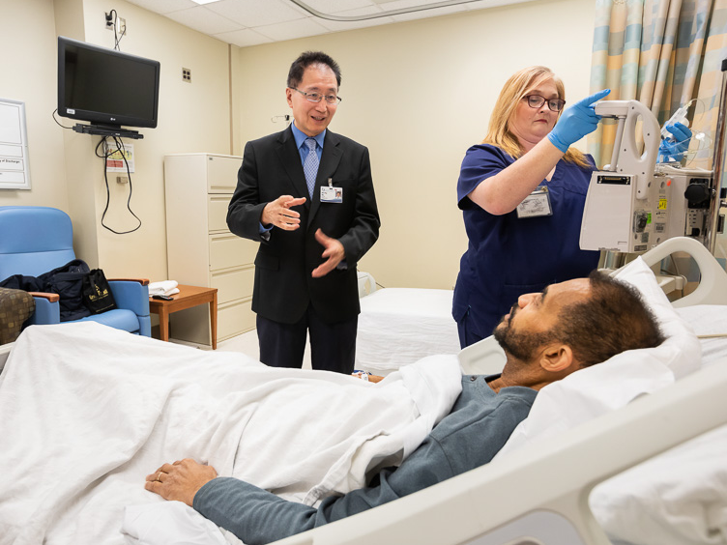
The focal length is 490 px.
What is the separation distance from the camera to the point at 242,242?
4.39 meters

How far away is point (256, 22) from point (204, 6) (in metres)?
0.50

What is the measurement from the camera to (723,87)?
1.66 meters

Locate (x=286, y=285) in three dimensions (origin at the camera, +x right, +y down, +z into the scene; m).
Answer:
(-0.32, 0.05, 2.03)

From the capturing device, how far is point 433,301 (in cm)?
353

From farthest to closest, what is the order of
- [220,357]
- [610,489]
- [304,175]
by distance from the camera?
[304,175] > [220,357] > [610,489]

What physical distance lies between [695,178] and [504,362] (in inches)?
36.7

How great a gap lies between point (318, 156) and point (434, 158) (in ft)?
7.68

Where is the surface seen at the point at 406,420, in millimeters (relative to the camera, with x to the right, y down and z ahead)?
(97, 336, 1115)

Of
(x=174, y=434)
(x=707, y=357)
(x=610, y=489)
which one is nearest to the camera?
(x=610, y=489)

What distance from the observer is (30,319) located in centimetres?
275

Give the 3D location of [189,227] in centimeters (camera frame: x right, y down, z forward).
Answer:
(-144, -37, 410)

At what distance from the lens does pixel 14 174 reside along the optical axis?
3.36 metres

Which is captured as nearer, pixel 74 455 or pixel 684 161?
pixel 74 455

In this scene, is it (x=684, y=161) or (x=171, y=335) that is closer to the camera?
(x=684, y=161)

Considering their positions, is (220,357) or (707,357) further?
(220,357)

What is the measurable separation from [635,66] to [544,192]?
2.05 meters

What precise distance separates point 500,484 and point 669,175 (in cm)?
156

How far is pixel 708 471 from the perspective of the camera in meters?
0.51

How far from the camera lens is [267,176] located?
2.09 m

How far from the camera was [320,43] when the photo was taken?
15.1ft

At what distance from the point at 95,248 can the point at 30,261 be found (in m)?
0.45

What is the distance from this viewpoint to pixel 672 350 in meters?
0.74
